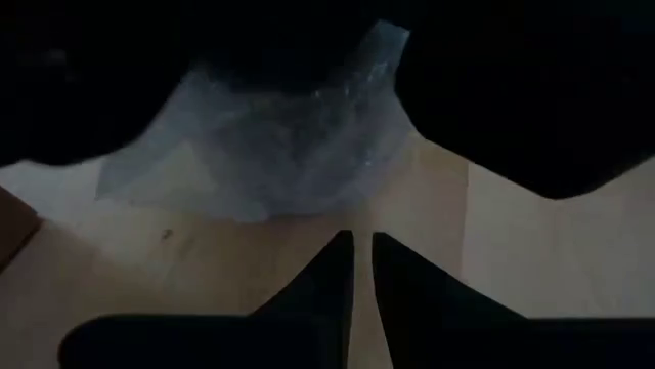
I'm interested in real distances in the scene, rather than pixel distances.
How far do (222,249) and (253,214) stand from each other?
0.076 feet

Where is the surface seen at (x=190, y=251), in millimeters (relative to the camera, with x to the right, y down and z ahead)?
(-68, 31, 162)

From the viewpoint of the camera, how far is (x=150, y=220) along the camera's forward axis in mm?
169

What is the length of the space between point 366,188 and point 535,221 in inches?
3.60

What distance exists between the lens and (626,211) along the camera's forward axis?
0.180 meters

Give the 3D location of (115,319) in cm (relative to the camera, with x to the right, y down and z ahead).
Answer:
(-2.3, 1.4, 3.4)

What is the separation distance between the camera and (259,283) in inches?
6.06

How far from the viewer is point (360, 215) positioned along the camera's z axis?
17.5cm

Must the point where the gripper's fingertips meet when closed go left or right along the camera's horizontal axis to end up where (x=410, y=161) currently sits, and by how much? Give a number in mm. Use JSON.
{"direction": "right", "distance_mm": 37}

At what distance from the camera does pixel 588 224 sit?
0.575ft

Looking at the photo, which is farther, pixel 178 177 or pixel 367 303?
pixel 178 177

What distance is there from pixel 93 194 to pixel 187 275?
2.94 inches

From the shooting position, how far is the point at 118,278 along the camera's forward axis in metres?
0.153

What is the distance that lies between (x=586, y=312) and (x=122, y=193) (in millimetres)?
238

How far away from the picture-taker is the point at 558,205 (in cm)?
18.1

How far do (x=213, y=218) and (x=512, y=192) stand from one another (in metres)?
0.164

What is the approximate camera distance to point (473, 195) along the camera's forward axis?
183mm

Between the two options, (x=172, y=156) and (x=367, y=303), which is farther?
(x=172, y=156)

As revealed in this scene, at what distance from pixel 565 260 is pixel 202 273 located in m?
0.178

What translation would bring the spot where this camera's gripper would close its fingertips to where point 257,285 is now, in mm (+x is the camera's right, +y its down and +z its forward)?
(-44, 26, 44)

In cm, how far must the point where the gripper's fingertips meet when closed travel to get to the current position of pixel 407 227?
6.9

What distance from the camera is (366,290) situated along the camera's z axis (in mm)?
153

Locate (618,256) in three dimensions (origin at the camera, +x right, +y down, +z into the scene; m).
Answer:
(0.146, 0.035, 0.166)

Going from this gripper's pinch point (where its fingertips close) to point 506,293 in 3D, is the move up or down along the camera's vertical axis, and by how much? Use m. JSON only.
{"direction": "down", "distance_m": 0.031}
